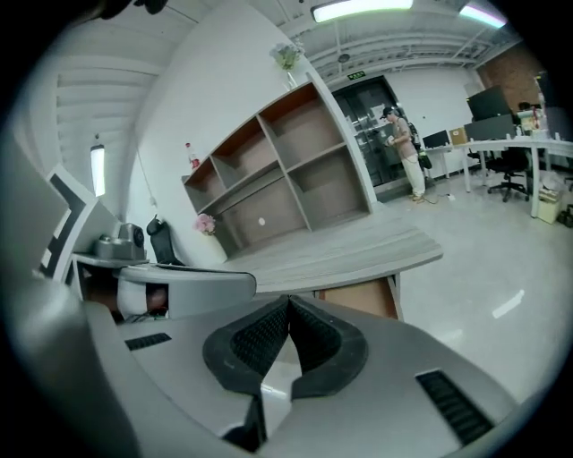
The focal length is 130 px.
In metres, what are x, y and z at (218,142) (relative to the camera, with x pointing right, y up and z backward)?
(-0.425, 0.524, -0.681)

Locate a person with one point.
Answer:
(405, 153)

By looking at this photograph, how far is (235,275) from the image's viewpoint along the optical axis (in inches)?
4.11

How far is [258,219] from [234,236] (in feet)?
0.797

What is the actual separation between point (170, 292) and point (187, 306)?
14mm

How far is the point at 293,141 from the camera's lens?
564mm

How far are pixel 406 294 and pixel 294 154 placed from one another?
112.6 cm

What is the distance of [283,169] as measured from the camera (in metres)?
0.504

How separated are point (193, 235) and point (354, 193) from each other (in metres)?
1.283

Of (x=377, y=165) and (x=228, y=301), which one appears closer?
(x=228, y=301)

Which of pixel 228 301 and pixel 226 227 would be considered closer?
pixel 228 301

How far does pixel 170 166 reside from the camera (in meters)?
0.887

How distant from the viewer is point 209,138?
68.7 centimetres

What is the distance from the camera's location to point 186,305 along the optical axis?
0.224 ft

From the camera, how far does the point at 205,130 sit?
672 millimetres

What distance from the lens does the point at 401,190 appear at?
2.313m

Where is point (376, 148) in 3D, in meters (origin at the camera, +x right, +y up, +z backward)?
(1.941, 1.802, -2.420)

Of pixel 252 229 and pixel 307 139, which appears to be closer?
pixel 307 139
